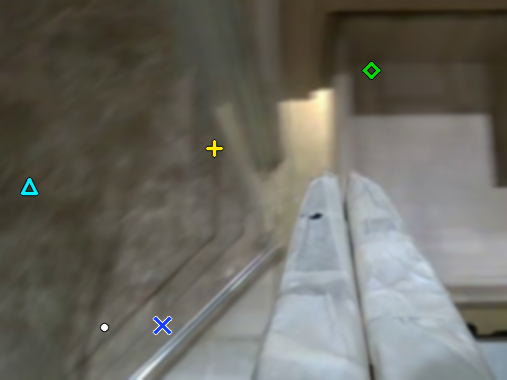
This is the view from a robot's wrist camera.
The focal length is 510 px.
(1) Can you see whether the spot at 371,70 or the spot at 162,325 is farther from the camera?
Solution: the spot at 162,325
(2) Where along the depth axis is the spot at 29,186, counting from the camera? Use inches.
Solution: 42.4 inches
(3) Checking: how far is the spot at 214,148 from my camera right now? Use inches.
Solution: 42.4 inches
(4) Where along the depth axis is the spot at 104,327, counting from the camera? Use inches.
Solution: 38.0 inches
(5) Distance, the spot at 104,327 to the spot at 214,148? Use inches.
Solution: 16.2 inches
